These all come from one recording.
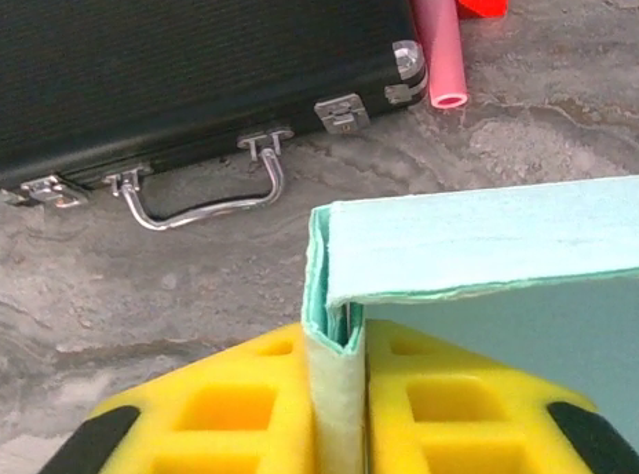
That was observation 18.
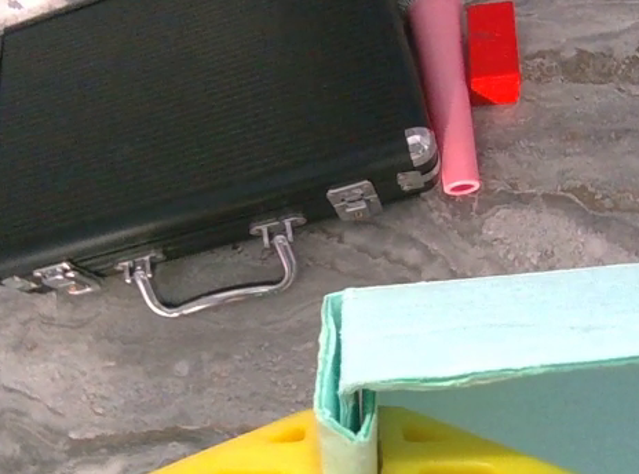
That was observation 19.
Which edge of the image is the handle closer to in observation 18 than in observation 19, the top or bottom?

top

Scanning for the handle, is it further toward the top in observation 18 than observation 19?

yes

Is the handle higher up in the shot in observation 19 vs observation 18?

no

